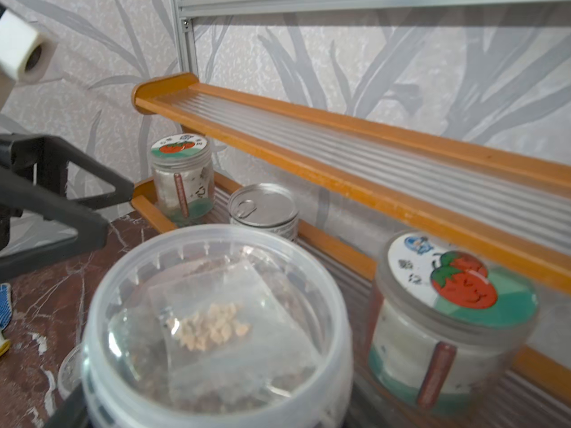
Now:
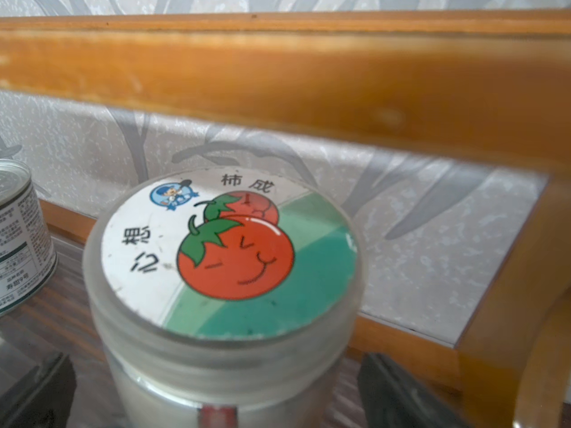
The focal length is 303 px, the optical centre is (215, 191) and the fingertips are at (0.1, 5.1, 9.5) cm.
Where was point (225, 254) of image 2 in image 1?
[456, 286]
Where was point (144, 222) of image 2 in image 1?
[407, 258]
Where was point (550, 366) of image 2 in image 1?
out of view
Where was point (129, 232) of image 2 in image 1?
[401, 262]
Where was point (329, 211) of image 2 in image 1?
[520, 278]
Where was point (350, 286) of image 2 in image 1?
[530, 318]
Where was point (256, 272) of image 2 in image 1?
[475, 298]
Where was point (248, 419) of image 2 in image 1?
[461, 357]
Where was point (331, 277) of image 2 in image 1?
[518, 311]
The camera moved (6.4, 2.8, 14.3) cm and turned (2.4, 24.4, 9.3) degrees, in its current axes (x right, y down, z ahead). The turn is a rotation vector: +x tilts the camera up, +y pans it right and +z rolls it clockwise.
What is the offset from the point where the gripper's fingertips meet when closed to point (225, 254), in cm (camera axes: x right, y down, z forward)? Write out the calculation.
Same point in image 1: (456, 286)
Lens distortion: small
Without the rotation = (456, 286) rotated by (-2.4, -24.4, -9.3) degrees = (303, 256)
Disparity in x = 303 - 225 = 78 px
Pixels from centre = 303 - 215 = 88 px
Depth = (focal length * move right - pixels from centre * move ahead) / disparity = (303 * 6.4 - 88 * 14.3) / 78 = (1939.2 - 1258.4) / 78 = 680.8 / 78 = 8.7 cm
Right of the camera = (x - centre x) * depth / focal length = (225 - 215) * 8.7 / 303 = 0.3 cm
Down from the camera = (y - centre y) * depth / focal length = (254 - 191) * 8.7 / 303 = 1.8 cm
From the fingertips = (right, down, depth) - fingertips = (0.3, 1.8, 8.7) - (0.1, 5.1, 9.5) = (0.2, -3.3, -0.8) cm
Is that point where the fingertips would close? no
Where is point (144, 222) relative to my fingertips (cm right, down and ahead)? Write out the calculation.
Same point in image 1: (407, 258)
Lens distortion: small
Without the rotation = (407, 258) rotated by (-2.4, -24.4, -9.3) degrees = (266, 242)
Disparity in x = 266 - 144 = 122 px
Pixels from centre = 266 - 215 = 51 px
Depth = (focal length * move right - pixels from centre * move ahead) / disparity = (303 * 6.4 - 51 * 14.3) / 122 = (1939.2 - 729.3) / 122 = 1209.9 / 122 = 9.9 cm
Right of the camera = (x - centre x) * depth / focal length = (144 - 215) * 9.9 / 303 = -2.3 cm
Down from the camera = (y - centre y) * depth / focal length = (222 - 191) * 9.9 / 303 = 1.0 cm
From the fingertips = (right, down, depth) - fingertips = (-2.3, 1.0, 9.9) - (0.1, 5.1, 9.5) = (-2.4, -4.1, 0.4) cm
Is that point where the fingertips would close? no
